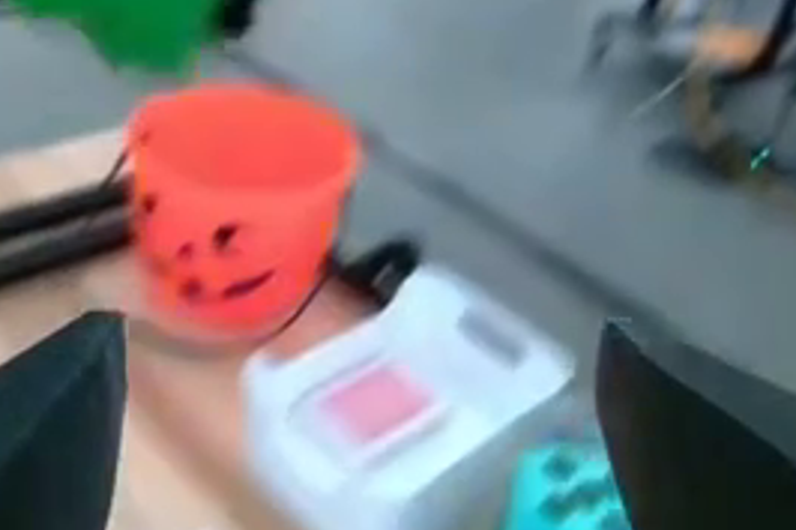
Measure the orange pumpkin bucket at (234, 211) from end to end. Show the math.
Actual size ~ 21.6 cm
Edges: (223, 345), (249, 82)
Size in pixels = sqrt((249 - 223)**2 + (345 - 82)**2) = 264 px
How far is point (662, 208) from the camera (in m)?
2.747
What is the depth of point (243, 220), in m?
0.693
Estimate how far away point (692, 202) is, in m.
2.798
